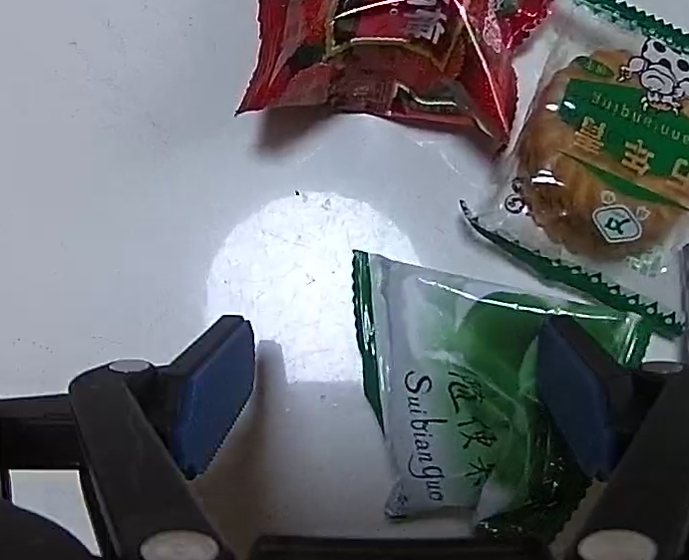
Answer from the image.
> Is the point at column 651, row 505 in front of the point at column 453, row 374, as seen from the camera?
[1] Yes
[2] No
[1] Yes
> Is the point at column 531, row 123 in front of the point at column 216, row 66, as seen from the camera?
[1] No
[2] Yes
[2] Yes
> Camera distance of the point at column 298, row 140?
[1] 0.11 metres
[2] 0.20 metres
[2] 0.20 metres
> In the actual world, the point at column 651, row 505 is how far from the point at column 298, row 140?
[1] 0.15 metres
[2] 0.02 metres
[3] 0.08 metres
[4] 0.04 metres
[1] 0.15 metres
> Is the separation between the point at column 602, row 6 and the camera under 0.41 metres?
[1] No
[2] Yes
[2] Yes
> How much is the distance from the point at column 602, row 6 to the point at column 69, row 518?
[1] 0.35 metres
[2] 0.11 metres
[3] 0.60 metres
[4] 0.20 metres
[4] 0.20 metres
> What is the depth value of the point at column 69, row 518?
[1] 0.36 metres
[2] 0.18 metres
[2] 0.18 metres
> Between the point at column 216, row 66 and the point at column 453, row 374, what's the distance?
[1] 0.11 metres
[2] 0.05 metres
[1] 0.11 metres
